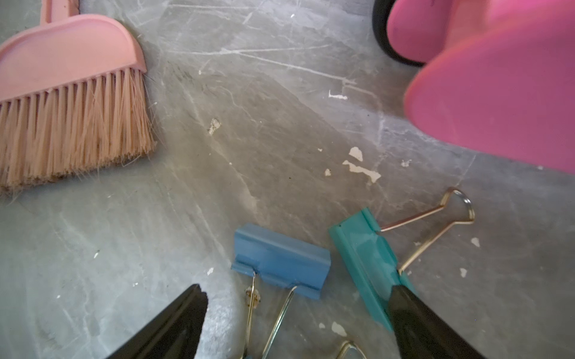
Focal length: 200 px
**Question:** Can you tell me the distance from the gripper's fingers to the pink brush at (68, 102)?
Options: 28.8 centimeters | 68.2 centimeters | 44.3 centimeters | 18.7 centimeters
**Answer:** 18.7 centimeters

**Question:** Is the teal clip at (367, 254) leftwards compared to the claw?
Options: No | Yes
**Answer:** No

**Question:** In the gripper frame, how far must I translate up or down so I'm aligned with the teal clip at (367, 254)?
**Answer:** 0.7 centimeters up

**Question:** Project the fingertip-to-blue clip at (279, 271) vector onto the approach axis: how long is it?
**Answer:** 1.4 centimeters

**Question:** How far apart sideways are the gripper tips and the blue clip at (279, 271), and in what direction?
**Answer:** 0.8 centimeters left

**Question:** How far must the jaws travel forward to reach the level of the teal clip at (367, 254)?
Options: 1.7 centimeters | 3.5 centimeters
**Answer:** 1.7 centimeters

